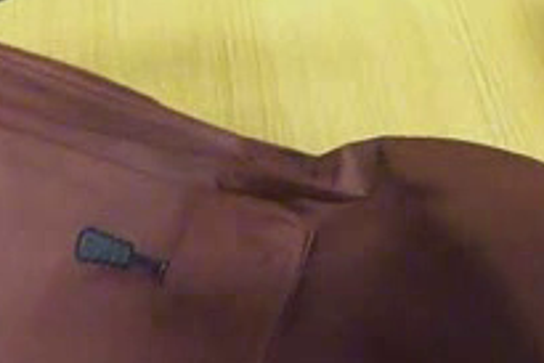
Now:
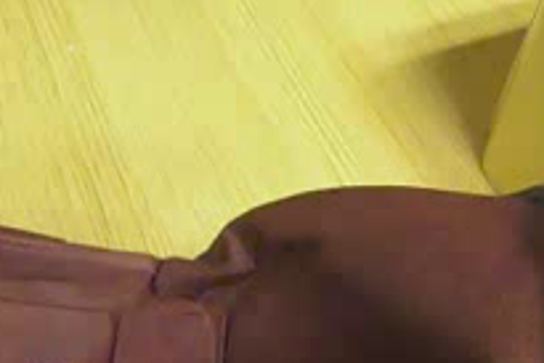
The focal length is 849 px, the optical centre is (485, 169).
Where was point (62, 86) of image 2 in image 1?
out of view
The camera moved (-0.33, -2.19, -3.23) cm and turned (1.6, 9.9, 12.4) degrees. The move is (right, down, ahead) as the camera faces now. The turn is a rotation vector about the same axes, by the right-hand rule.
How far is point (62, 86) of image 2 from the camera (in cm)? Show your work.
Match in image 1: out of view, so can't triangulate
Depth ≈ 49.8 cm
